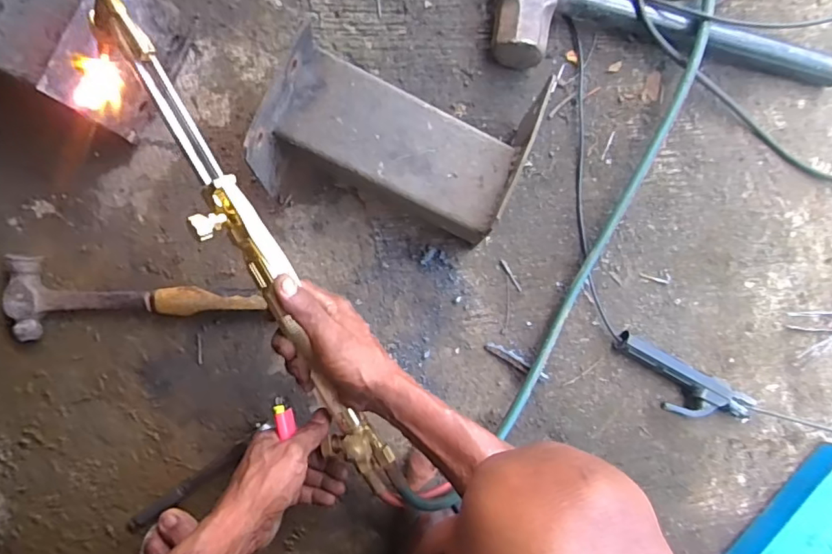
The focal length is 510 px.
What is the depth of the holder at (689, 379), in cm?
63.6
